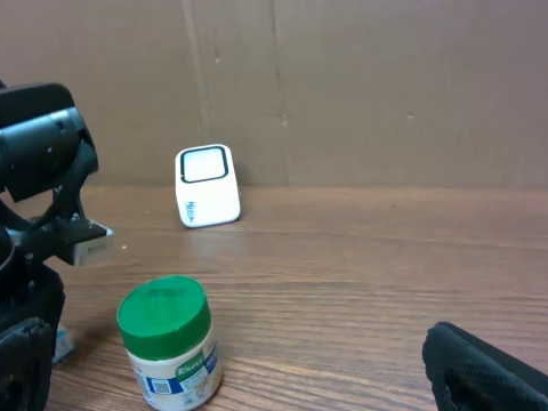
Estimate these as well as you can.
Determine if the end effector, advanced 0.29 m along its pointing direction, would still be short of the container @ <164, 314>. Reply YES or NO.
NO
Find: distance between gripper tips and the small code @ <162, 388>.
19.9 cm
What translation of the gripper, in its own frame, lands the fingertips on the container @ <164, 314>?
Left: 6.0 cm / down: 10.9 cm / forward: 13.3 cm
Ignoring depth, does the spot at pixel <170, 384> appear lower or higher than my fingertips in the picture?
Lower
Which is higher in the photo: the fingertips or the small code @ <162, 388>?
The fingertips
